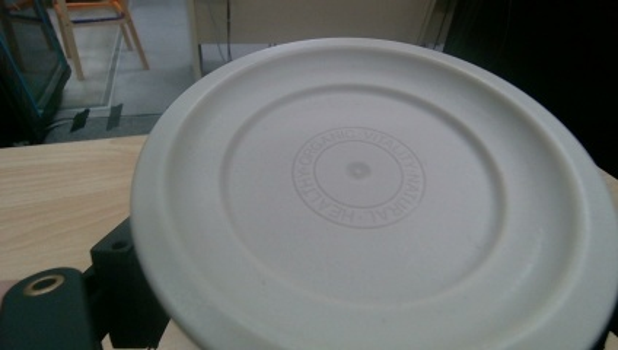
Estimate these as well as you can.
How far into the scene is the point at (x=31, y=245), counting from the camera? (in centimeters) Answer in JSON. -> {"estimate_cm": 24.3}
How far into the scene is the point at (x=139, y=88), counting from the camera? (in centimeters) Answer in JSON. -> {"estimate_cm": 165.8}
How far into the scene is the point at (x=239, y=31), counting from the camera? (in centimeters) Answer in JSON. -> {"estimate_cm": 135.6}
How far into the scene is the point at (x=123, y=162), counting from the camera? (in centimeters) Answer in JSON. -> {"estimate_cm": 32.3}
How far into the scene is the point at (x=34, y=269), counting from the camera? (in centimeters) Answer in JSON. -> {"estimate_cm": 23.0}
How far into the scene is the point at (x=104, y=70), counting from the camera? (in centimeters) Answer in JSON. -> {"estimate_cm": 175.8}
